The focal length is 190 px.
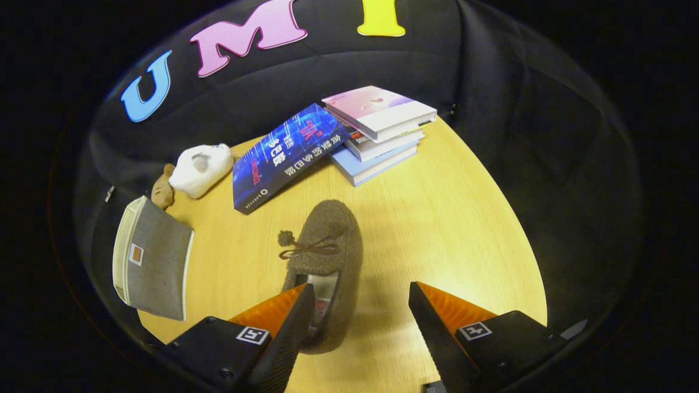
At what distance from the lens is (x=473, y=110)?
602 mm

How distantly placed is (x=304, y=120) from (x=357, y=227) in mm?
291

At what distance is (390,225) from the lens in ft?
0.964

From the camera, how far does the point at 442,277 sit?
219 mm

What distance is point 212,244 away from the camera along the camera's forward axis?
331 millimetres

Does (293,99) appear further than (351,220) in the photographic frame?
Yes

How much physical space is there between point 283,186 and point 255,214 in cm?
9.2

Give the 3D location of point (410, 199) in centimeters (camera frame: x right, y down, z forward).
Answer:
(10.4, 0.5, 32.1)

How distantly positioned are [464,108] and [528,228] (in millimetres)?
628

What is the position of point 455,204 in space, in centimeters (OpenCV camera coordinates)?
(17.8, 1.3, 29.3)

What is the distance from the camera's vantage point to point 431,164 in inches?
14.55

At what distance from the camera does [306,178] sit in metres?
0.407

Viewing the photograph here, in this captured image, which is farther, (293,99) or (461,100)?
(461,100)

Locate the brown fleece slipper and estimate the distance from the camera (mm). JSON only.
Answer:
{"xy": [328, 261], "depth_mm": 205}

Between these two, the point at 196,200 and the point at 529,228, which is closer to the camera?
the point at 196,200

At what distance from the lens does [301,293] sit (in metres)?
0.122

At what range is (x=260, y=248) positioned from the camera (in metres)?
0.307

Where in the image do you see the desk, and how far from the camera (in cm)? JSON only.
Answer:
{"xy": [453, 226], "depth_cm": 26.8}

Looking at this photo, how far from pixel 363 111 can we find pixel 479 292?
1.376ft
